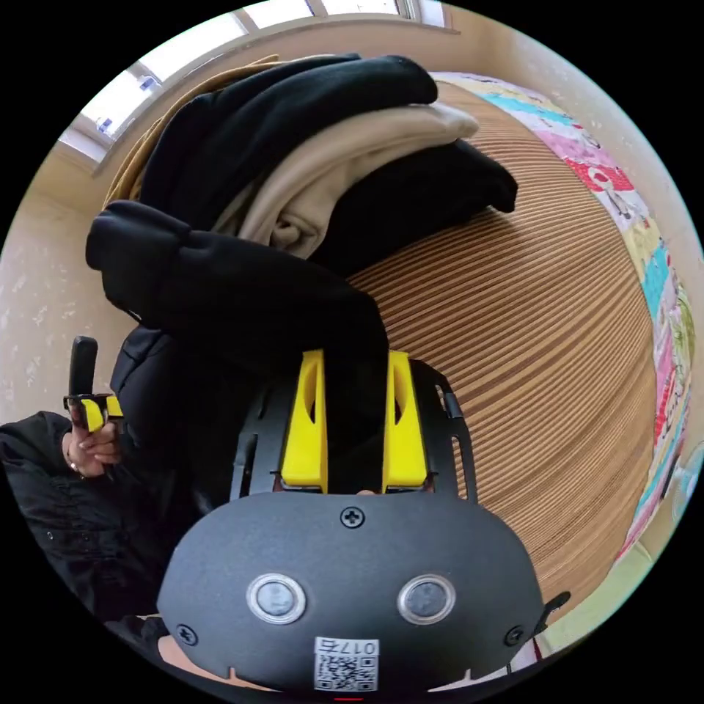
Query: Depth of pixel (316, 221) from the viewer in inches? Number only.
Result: 4.7
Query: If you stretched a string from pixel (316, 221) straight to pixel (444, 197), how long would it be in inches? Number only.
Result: 4.8
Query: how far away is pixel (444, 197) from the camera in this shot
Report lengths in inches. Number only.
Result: 5.6
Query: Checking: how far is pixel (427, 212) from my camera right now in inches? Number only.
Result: 6.0
